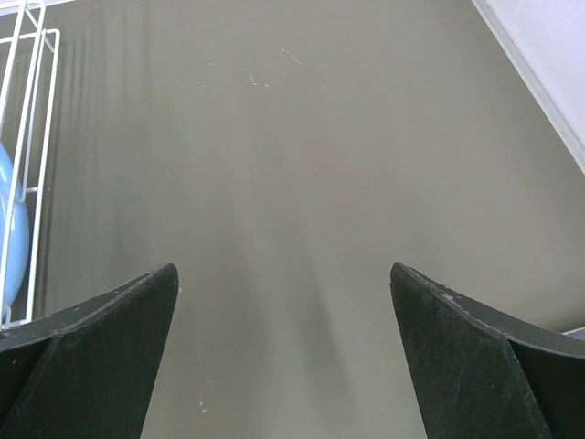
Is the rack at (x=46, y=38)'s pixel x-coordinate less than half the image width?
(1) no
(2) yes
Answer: 2
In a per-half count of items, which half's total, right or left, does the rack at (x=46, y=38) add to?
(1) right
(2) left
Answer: 2
